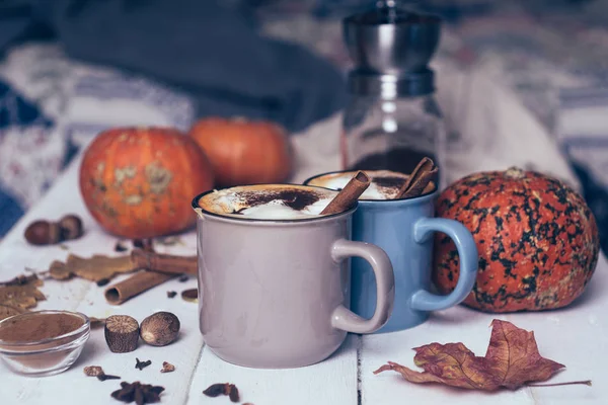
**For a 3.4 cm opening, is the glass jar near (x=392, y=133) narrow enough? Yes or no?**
No

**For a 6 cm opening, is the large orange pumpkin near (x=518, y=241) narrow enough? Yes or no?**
No

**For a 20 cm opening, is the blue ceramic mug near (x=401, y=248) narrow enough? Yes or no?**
Yes

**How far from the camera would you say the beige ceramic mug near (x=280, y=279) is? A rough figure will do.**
61 cm

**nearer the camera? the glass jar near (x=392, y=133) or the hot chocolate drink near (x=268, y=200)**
The hot chocolate drink

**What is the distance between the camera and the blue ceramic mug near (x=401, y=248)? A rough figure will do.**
67 cm

